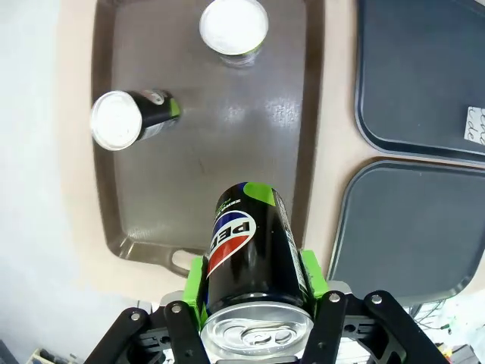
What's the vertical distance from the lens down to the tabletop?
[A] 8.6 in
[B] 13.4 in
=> [B]
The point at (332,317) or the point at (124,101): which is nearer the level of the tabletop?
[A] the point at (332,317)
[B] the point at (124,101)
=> [B]
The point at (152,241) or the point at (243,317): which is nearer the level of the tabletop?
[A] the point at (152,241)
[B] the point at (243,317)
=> [A]
